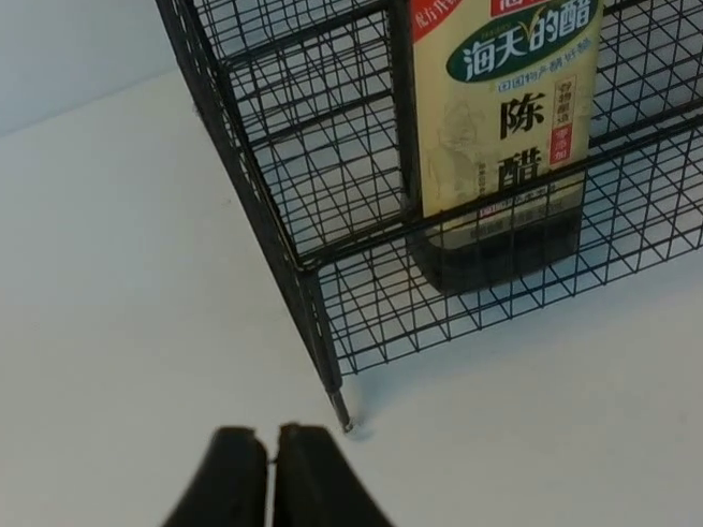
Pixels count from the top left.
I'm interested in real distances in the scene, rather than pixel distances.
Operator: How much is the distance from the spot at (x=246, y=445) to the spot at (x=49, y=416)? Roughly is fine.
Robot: 353 mm
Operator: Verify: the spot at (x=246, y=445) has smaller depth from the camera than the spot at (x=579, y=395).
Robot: yep
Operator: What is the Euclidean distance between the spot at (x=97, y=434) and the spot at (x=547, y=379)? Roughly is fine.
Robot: 198 mm
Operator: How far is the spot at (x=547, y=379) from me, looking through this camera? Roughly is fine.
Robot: 421 mm
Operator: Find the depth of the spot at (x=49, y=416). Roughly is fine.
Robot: 433 mm
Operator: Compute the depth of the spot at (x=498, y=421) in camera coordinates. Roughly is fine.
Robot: 410 mm
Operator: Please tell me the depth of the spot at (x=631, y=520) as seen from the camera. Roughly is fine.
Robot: 379 mm
